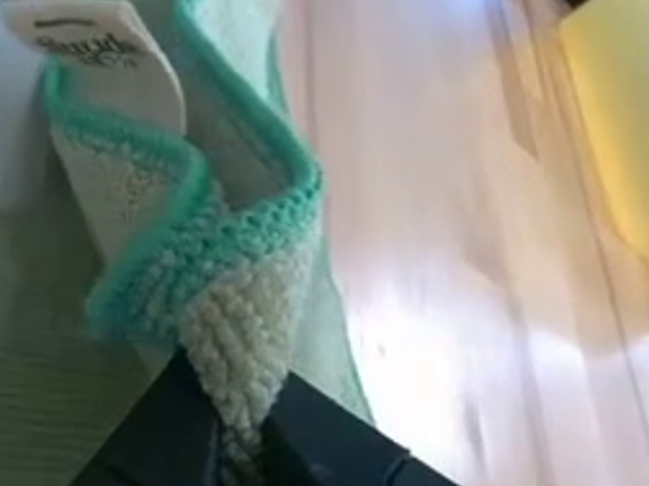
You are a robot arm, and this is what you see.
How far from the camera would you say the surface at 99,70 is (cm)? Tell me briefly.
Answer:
The camera is 12.8 centimeters from the surface at 99,70.
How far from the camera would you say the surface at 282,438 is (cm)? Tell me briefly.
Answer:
The camera is 8.2 centimeters from the surface at 282,438.
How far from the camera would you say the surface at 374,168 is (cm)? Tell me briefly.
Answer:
The camera is 29.4 centimeters from the surface at 374,168.
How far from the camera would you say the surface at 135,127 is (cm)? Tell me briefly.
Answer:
The camera is 11.6 centimeters from the surface at 135,127.
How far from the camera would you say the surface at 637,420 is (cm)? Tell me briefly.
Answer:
The camera is 38.6 centimeters from the surface at 637,420.
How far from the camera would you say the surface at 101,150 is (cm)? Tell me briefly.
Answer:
The camera is 11.9 centimeters from the surface at 101,150.
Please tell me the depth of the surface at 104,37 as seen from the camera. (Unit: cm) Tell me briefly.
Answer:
Estimated at 12.6 centimeters.
